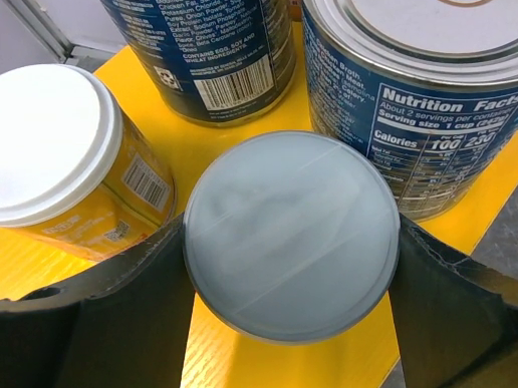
If rows were numbered upward starting from the bottom edge, which of the short yellow-labelled can seen at x=70, y=176 or the wide can seen at x=441, y=39 would be in a lower-numbered row?
A: the short yellow-labelled can
B: the wide can
A
Taking the top-left corner as the origin, which would have the maximum y pixel coordinate, the wide can seen at x=441, y=39 or the short yellow-labelled can seen at x=70, y=176?
A: the short yellow-labelled can
B: the wide can
A
If I'm facing the camera, should I look to my left or right of the wide can seen at x=441, y=39 to find the short yellow-labelled can seen at x=70, y=176?
A: left
B: right
B
If this picture were rotated 180 degrees, would the wide can seen at x=441, y=39 end up to the left or right of the pale lid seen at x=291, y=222?
A: right
B: left
B
